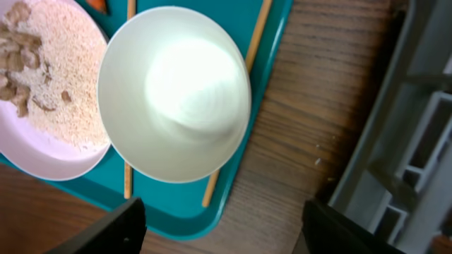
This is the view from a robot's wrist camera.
the chopstick at (x=258, y=34) target offset from the fingertips:
right: 0.03m, up: 0.06m and forward: 0.12m
hand-frame displacement to the teal tray at (x=179, y=219):
left: 0.05m, down: 0.11m and forward: 0.10m
